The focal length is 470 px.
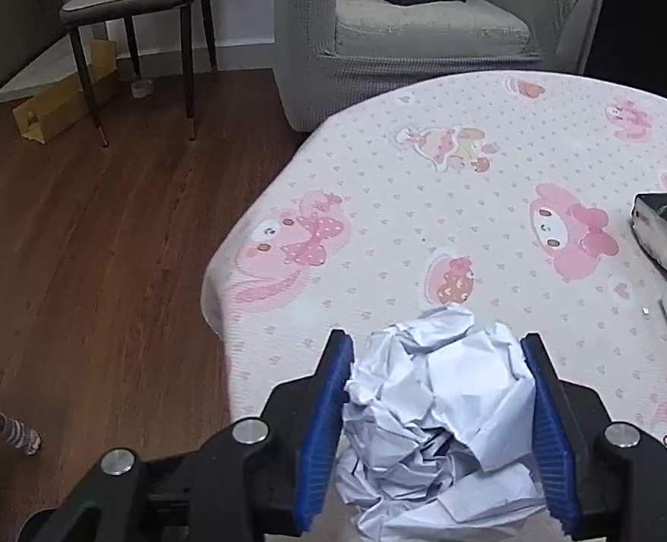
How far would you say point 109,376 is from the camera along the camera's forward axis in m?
0.755

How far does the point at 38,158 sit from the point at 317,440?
1553 mm

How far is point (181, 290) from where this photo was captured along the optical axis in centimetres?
88.6

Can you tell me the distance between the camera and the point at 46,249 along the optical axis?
3.187ft

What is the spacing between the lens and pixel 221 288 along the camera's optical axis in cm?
20.1

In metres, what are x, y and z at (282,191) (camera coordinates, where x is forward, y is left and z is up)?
(0.240, 0.027, 0.040)

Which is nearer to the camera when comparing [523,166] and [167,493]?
[167,493]

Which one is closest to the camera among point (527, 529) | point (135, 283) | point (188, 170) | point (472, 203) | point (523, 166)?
point (527, 529)

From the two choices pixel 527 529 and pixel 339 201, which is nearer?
pixel 527 529

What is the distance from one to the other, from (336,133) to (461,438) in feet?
0.732

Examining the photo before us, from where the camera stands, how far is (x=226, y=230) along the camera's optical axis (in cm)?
99.7

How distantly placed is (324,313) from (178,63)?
166.5cm

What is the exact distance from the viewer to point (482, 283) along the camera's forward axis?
194 mm

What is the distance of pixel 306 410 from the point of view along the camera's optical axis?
0.089m

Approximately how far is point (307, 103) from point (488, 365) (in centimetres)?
101.3

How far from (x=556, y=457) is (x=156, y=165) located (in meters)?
1.261

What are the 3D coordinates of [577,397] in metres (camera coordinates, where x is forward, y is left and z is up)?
(0.083, -0.048, -0.027)

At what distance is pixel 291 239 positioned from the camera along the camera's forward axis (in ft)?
0.708

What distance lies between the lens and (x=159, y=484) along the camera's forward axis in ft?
0.244

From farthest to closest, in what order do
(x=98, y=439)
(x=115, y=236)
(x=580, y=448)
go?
(x=115, y=236), (x=98, y=439), (x=580, y=448)

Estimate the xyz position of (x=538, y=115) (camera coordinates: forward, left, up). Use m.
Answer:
(0.300, -0.145, 0.112)

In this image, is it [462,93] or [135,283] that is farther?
[135,283]

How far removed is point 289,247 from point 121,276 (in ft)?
2.701
